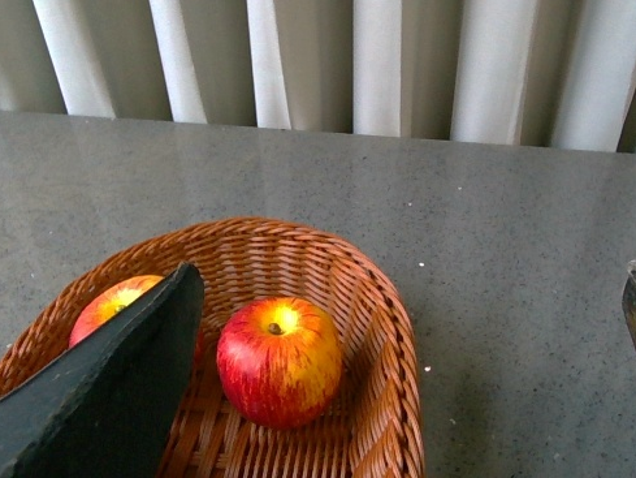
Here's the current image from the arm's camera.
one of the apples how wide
Just about 7.4 cm.
